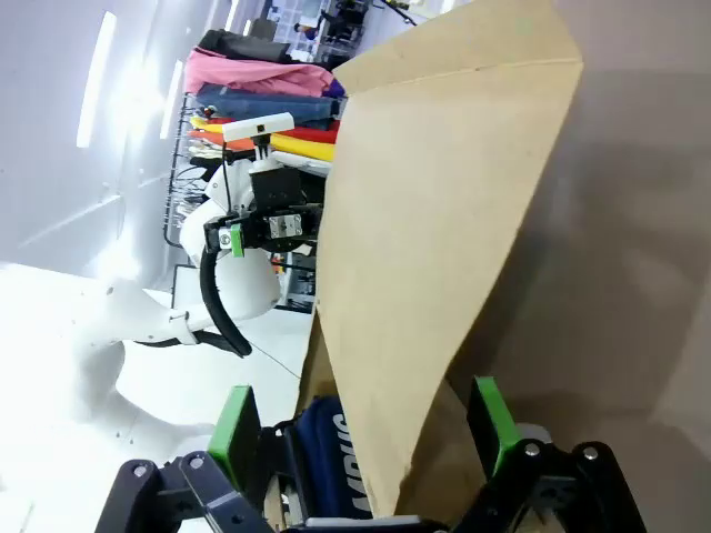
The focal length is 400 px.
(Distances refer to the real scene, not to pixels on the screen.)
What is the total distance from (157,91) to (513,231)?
4.919m

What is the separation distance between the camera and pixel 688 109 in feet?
0.355

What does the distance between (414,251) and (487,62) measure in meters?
0.071

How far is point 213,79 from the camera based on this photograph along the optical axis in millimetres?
1605

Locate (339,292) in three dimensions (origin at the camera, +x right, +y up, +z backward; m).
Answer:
(-0.010, -0.011, -0.242)

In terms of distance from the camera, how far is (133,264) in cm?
434.3

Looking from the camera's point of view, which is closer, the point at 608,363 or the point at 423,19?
the point at 608,363

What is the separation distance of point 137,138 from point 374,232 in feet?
14.667

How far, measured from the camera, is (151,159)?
171.28 inches

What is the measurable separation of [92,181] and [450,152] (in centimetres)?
367.9

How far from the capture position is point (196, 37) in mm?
4622

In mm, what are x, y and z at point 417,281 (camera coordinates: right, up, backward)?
(21, -2, -138)

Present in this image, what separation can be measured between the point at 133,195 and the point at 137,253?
2.561ft

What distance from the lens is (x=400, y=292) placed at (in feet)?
0.494

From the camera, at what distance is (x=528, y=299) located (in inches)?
8.03

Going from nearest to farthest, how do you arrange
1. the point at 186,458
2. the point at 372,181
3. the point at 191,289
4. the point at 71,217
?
1. the point at 186,458
2. the point at 372,181
3. the point at 191,289
4. the point at 71,217

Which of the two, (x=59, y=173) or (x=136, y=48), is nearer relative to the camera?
(x=59, y=173)

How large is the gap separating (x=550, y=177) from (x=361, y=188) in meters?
0.105

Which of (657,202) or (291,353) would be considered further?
(291,353)

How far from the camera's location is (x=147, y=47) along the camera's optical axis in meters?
3.225

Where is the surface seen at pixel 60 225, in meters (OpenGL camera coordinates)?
(-2.250, 0.369, -2.475)

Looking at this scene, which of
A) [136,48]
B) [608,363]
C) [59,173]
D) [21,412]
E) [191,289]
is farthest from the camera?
[136,48]

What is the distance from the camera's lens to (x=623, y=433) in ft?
0.413
